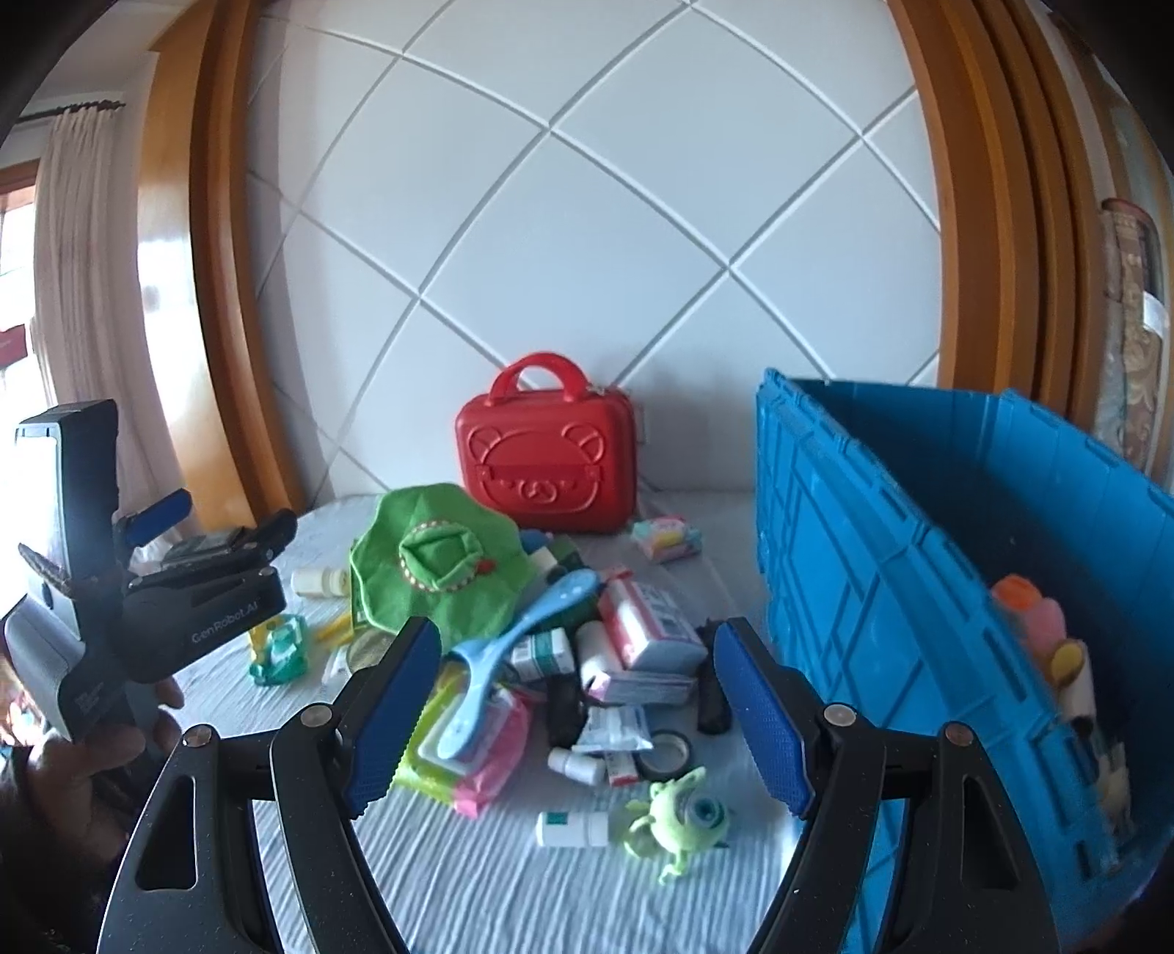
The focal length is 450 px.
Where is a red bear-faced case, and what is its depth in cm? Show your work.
Location: (547, 470)
Opposite edges: (456, 443), (637, 443)
Apparent size = 637 - 456 = 181 px
Real size ≈ 29.1 cm
Depth = focal length × real size / apparent size = 450 × 29.1 / 181 = 72.3 cm
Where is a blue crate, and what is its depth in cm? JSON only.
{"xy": [916, 557], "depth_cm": 16.3}
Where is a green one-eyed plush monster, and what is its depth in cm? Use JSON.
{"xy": [678, 812], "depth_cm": 28.4}
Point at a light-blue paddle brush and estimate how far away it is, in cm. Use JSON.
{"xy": [482, 660], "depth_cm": 45.1}
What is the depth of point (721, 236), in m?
0.660
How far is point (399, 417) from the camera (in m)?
0.916
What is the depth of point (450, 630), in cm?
45.9
